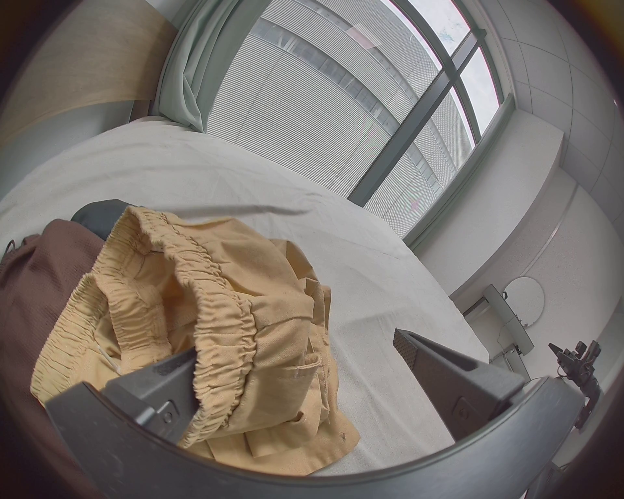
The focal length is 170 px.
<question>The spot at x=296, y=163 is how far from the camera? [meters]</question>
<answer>Approximately 1.100 m</answer>
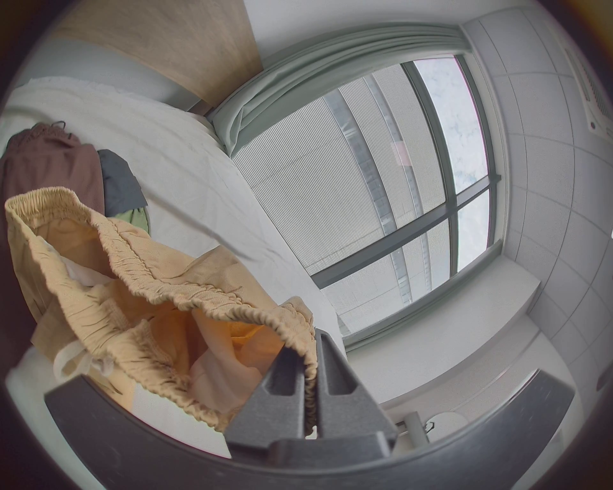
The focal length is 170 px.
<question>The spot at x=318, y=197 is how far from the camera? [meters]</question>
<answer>Approximately 1.246 m</answer>
